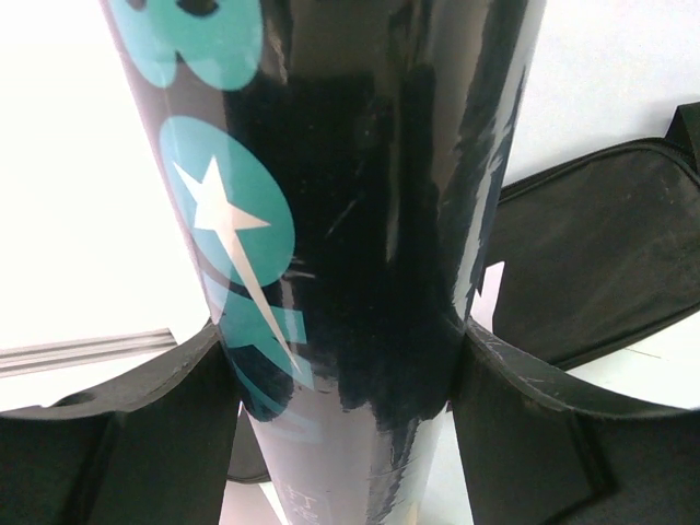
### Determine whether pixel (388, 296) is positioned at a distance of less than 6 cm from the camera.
No

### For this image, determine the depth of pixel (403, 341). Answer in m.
Approx. 0.09 m

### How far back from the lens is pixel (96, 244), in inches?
Approx. 27 in

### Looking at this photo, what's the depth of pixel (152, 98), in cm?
Approx. 6 cm

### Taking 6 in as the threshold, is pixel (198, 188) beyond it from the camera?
No

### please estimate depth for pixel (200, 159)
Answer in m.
Approx. 0.07 m

